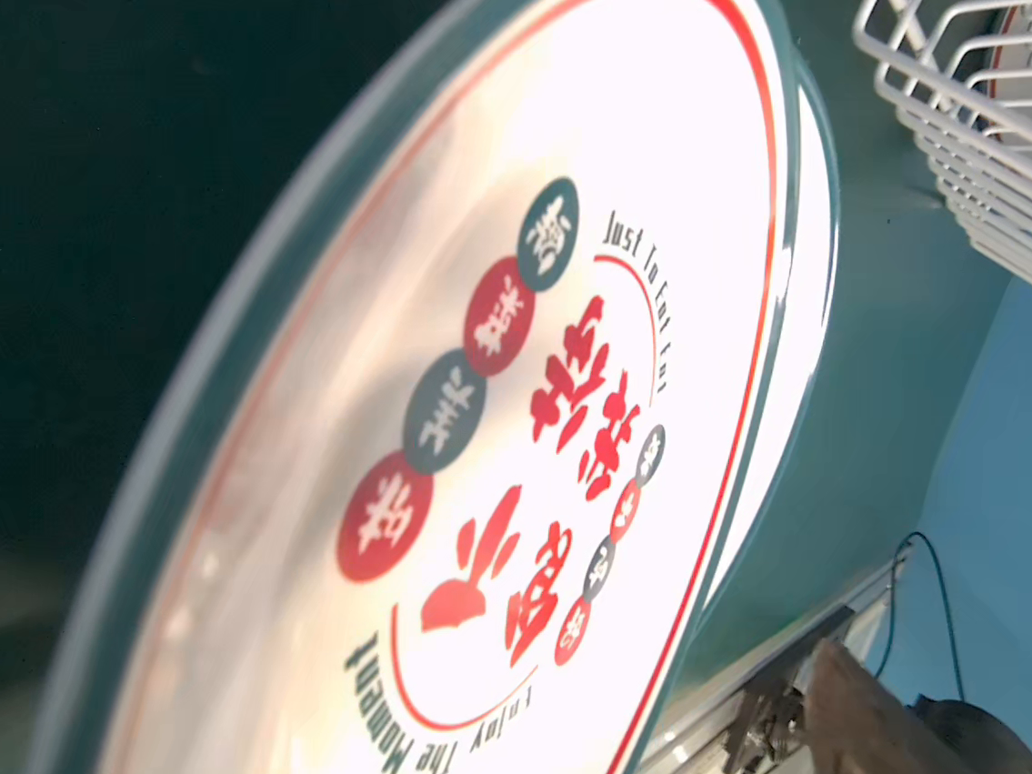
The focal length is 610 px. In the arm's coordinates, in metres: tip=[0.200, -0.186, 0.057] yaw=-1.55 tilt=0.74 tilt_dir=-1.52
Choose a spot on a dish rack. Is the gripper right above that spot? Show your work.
Dish rack: at (1028, 58)
Where the gripper would land: (406, 545)
Gap right in the image ≈ 0.320 m
Gap up in the image ≈ 0.071 m
Image right, in the arm's axes = (cos(yaw), sin(yaw)) = (cos(-1.55), sin(-1.55)) = (0.021, -1.000)
Image up, in the arm's axes = (-sin(yaw), cos(yaw)) = (1.000, 0.021)
Move = gap right × image right + gap up × image up = 0.320 × (0.021, -1.000) + 0.071 × (1.000, 0.021) = (0.078, -0.319) m
Target = tip + move = (0.200, -0.186) + (0.078, -0.319) = (0.278, -0.505) m
Length of the move = √(0.078² + (-0.319)²) = 0.328 m
Lined up (within 0.02 m)? 0.328 ≥ 0.02, so no
